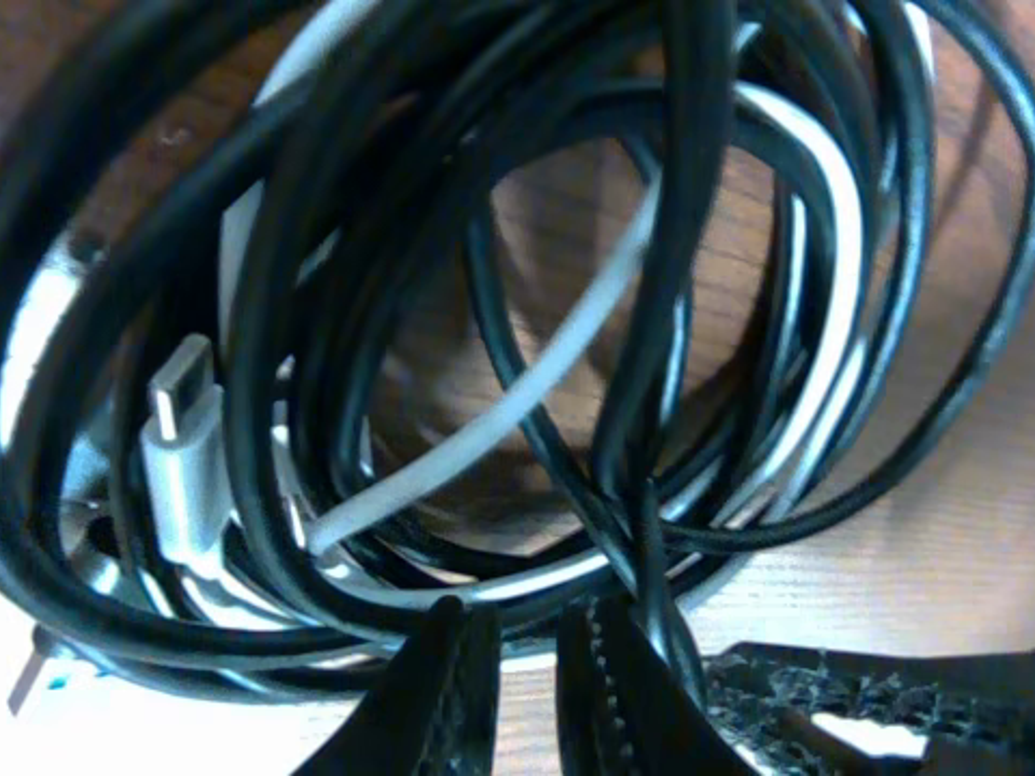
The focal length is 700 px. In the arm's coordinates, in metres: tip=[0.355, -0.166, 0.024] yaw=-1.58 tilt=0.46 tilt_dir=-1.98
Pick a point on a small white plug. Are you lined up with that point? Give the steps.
Small white plug: pixel (175, 421)
Going straight down, the gripper lands at: (441, 478)
Error right in the picture ≈ -0.033 m
Error up in the picture ≈ 0.036 m
Picture right, in the arm's axes = (cos(yaw), sin(yaw)) = (cos(-1.58), sin(-1.58)) = (-0.009, -1.000)
Picture up, in the arm's axes = (-sin(yaw), cos(yaw)) = (1.000, -0.009)
Move = error right × picture right + error up × picture up = -0.033 × (-0.009, -1.000) + 0.036 × (1.000, -0.009) = (0.036, 0.033) m
New position = tip + move = (0.355, -0.166) + (0.036, 0.033) = (0.391, -0.133) m
Length of the move = √(0.036² + 0.033²) = 0.049 m
Lined up (within 0.02 m)? 0.049 ≥ 0.02, so no
